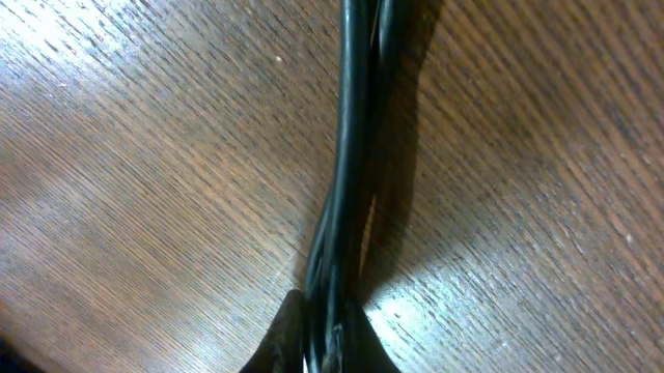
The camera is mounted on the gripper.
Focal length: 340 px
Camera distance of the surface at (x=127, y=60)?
3.1 in.

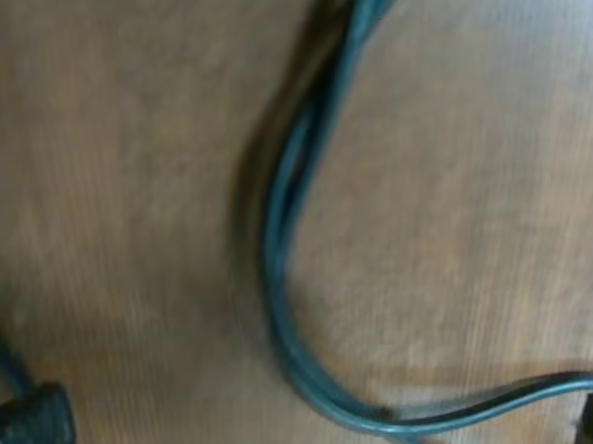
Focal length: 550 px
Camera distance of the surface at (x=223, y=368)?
7.1 in.

